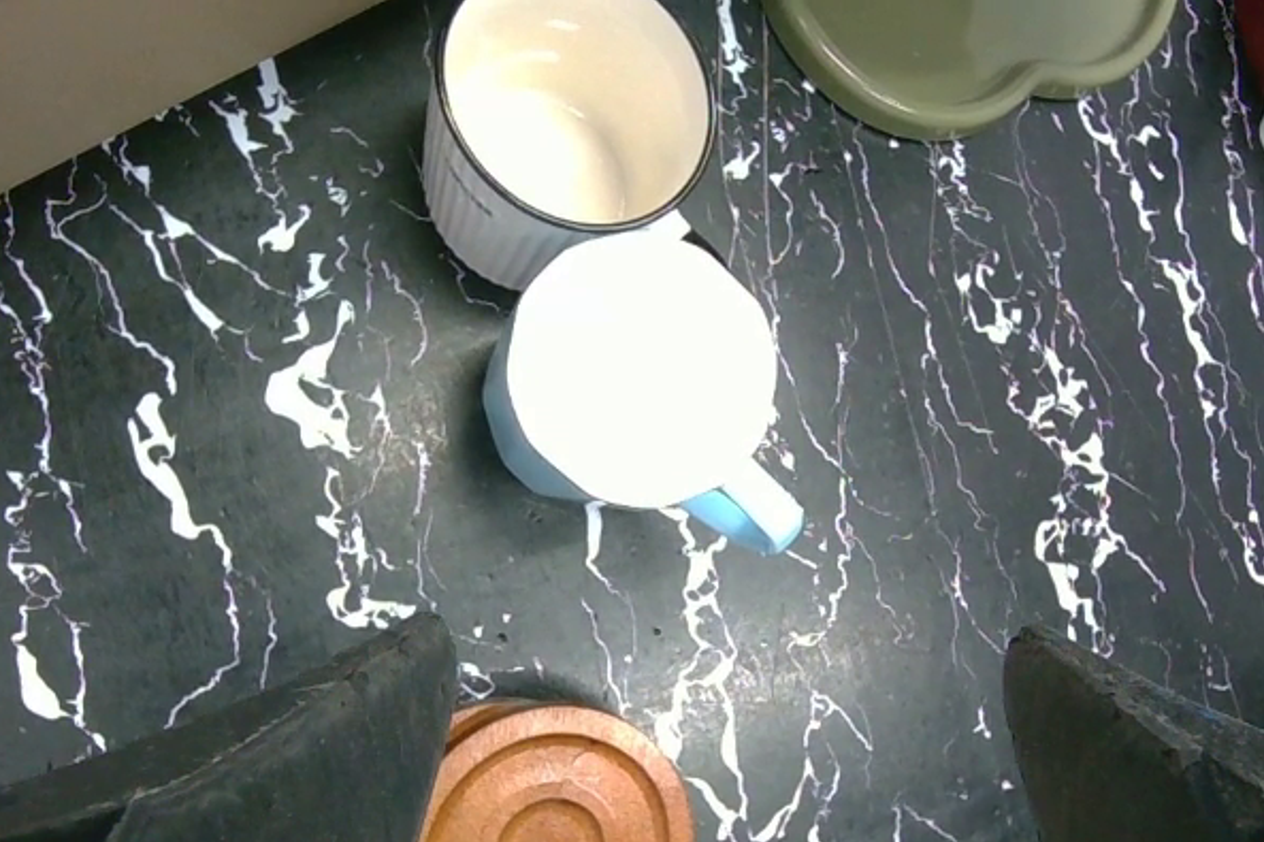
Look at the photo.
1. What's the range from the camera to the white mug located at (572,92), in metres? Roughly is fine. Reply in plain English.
It's about 0.30 m away.
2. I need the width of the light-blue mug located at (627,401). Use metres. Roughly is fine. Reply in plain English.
It measures about 0.08 m.
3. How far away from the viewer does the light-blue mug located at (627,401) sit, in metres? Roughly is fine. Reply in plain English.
The light-blue mug located at (627,401) sits about 0.27 m away.
